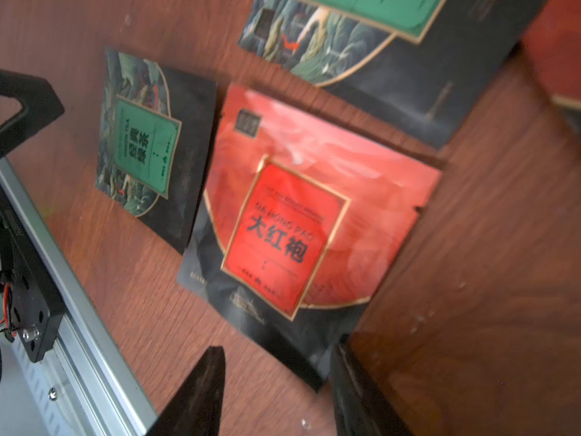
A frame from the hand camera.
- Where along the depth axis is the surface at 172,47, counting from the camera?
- It's roughly 0.121 m from the lens.
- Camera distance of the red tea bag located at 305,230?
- Estimated at 0.097 m.
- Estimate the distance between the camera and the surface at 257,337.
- 0.112 m or so.
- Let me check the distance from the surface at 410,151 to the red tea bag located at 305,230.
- About 0.043 m apart.
